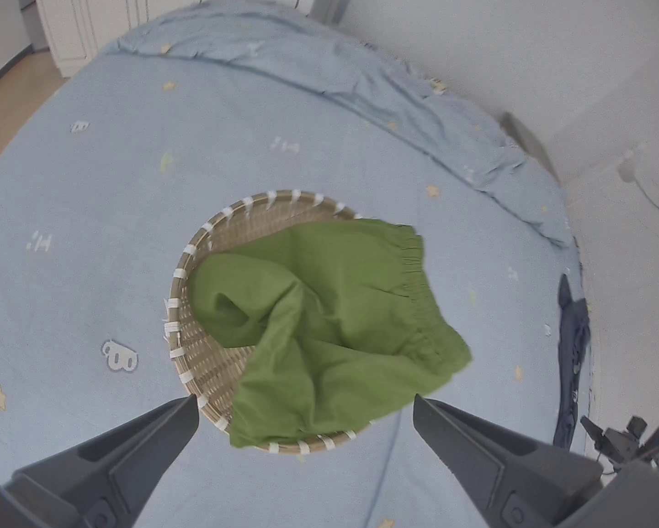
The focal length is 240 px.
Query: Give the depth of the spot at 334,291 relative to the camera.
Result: Around 23.9 centimeters.
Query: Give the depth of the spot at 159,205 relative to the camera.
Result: Around 28.7 centimeters.
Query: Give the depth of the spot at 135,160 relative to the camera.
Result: Around 29.5 centimeters.
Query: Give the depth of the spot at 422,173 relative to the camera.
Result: Around 51.5 centimeters.
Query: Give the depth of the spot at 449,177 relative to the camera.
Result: Around 55.8 centimeters.
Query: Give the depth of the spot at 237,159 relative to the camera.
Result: Around 35.9 centimeters.
